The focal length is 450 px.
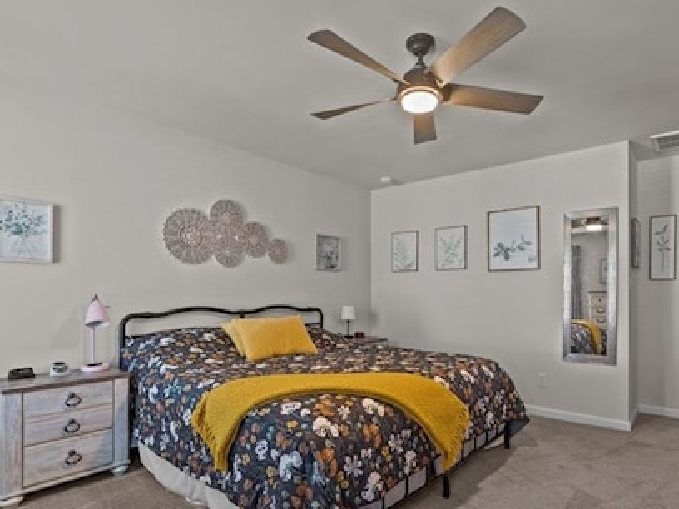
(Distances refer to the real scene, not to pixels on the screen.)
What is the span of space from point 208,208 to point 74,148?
1.09 metres

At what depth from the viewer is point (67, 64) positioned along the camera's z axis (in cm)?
294

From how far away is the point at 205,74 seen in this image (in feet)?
9.83

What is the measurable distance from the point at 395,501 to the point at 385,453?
16.9 inches

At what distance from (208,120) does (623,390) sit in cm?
424

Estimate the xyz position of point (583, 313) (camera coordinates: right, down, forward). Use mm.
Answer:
(2327, 568, 4033)

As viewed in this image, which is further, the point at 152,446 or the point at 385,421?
the point at 152,446

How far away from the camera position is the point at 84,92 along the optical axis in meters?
3.34

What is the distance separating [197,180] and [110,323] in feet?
4.64

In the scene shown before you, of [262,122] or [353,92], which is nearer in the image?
[353,92]

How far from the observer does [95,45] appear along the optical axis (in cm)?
272

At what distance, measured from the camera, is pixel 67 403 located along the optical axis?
2.90 m

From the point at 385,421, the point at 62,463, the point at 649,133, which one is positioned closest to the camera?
the point at 385,421

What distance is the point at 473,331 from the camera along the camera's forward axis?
15.8ft

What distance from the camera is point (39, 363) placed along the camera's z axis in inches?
126

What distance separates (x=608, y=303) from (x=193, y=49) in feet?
12.5

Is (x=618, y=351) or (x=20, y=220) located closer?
(x=20, y=220)

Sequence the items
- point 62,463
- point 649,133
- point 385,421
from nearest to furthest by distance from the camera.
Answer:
point 385,421, point 62,463, point 649,133

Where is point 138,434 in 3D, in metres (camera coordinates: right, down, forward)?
(-1.36, 1.25, 3.12)

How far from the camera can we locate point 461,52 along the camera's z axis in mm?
2097

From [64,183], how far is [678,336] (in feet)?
17.8

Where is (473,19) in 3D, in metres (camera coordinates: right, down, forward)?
(0.67, -1.14, 2.24)

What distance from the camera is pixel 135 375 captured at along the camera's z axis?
3.25 metres
